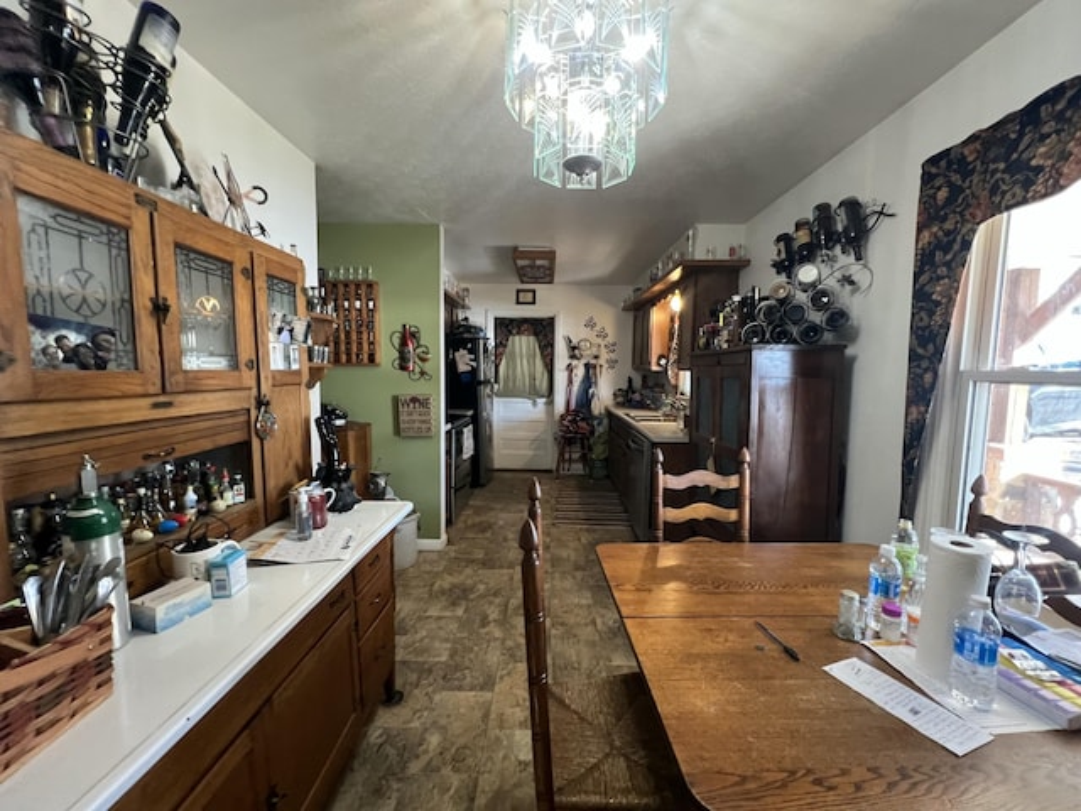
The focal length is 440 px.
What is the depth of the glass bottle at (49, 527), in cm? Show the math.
Endpoints: (51, 492), (45, 562)
Real span ≈ 15.6 cm
Apparent span = sqrt((51 - 45)^2 + (562 - 492)^2) = 70 px
Depth = focal length * real span / apparent span = 440 * 15.6 / 70 = 98.1 cm
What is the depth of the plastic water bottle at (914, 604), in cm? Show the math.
Endpoints: (920, 554), (908, 642)
Real span ≈ 23.5 cm
Apparent span = sqrt((920 - 908)^2 + (642 - 554)^2) = 89 px
Depth = focal length * real span / apparent span = 440 * 23.5 / 89 = 116.2 cm
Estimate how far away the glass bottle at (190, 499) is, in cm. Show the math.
Endpoints: (189, 484), (190, 519)
Real span ≈ 10.9 cm
Apparent span = sqrt((190 - 189)^2 + (519 - 484)^2) = 35 px
Depth = focal length * real span / apparent span = 440 * 10.9 / 35 = 137.0 cm
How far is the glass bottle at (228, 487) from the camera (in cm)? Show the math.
Endpoints: (222, 469), (230, 506)
Real span ≈ 12.7 cm
Apparent span = sqrt((230 - 222)^2 + (506 - 469)^2) = 38 px
Depth = focal length * real span / apparent span = 440 * 12.7 / 38 = 147.1 cm
